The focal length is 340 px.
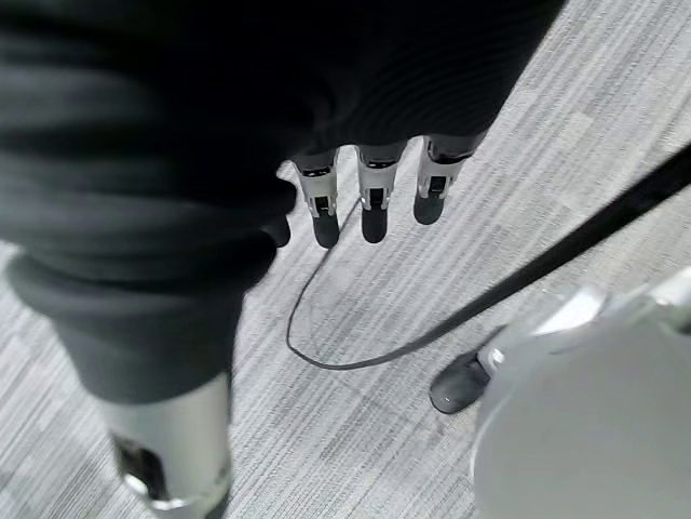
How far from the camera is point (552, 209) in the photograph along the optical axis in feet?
1.93

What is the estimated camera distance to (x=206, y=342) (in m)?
0.07

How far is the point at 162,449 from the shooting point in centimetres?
9.3

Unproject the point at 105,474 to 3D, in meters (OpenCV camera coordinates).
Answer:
(-0.420, 0.372, 0.640)

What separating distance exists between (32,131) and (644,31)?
917 mm

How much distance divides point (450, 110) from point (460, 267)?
1.761 ft

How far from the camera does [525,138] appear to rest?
1.959 ft

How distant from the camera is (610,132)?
59.1cm

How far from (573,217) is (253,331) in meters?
0.59

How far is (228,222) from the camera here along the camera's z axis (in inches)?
2.43

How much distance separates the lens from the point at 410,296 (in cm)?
59.2

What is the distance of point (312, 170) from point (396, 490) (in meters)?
0.57

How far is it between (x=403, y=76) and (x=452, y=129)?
3.0 centimetres

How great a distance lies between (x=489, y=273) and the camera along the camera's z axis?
0.58 m

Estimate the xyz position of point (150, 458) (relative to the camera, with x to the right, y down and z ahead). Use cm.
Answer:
(-4.9, 5.0, 9.4)

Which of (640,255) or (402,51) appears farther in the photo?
(640,255)

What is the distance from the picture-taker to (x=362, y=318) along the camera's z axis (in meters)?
0.59

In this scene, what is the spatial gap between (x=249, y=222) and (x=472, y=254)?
58.7 cm

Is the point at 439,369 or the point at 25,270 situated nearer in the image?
the point at 25,270

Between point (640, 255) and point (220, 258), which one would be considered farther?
point (640, 255)

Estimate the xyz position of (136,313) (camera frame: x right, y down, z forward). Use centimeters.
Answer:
(-3.5, 0.7, 6.2)
